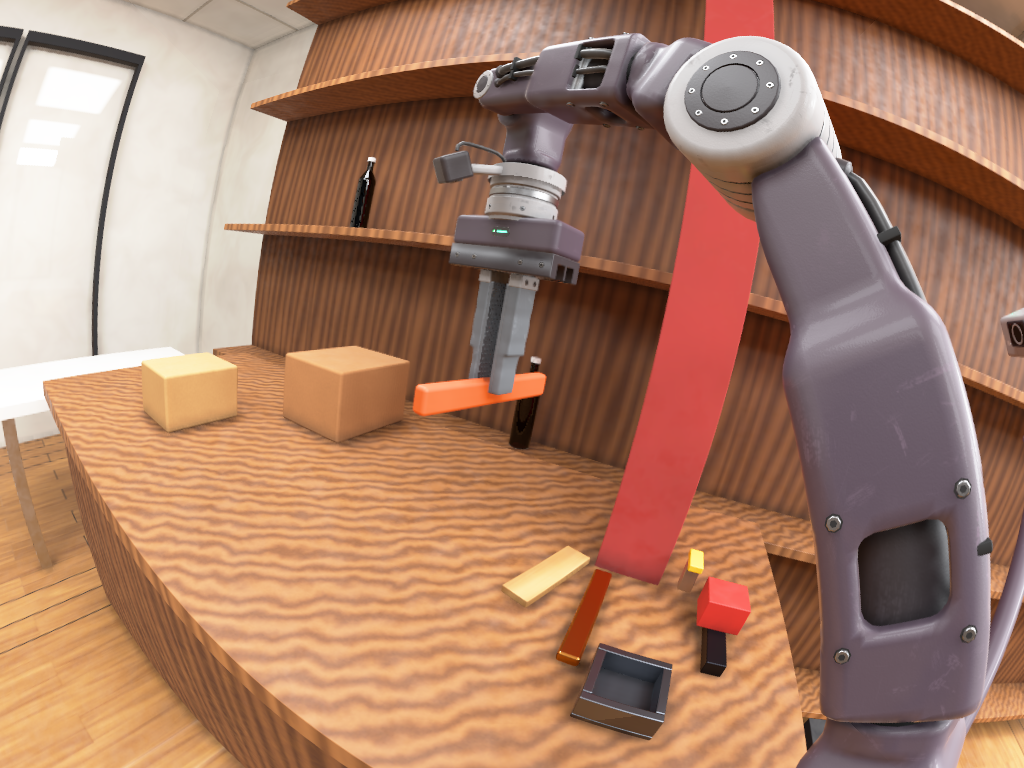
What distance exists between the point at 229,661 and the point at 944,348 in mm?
631

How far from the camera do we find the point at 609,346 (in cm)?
133.8

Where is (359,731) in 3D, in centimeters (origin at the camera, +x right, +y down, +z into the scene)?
(-15.4, 35.1, 32.0)

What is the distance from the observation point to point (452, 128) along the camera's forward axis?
142.9cm

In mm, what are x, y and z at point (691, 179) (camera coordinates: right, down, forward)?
(268, -306, 560)

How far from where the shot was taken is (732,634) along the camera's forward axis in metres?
0.544

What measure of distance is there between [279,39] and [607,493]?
368.1 centimetres

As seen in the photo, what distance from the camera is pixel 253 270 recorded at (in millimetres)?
2463

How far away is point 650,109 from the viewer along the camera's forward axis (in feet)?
0.567

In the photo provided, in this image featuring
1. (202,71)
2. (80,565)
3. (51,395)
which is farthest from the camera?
(202,71)

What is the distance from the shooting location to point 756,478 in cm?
120.6

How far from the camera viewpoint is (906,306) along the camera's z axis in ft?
0.296

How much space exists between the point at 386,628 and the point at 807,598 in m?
1.467

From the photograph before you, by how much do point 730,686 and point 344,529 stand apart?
0.646 metres

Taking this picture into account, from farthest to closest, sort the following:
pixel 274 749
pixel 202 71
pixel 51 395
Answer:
pixel 202 71 > pixel 51 395 > pixel 274 749

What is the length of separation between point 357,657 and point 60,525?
214.5 centimetres

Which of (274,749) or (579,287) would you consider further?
(579,287)

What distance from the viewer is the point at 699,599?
22.93 inches

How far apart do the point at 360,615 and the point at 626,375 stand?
1.062 m

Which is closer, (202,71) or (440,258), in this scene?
(440,258)

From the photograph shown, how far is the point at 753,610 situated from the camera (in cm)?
60.4

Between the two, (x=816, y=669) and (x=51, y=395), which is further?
(x=816, y=669)

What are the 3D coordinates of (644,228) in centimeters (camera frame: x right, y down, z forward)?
(41.0, -48.1, 124.0)
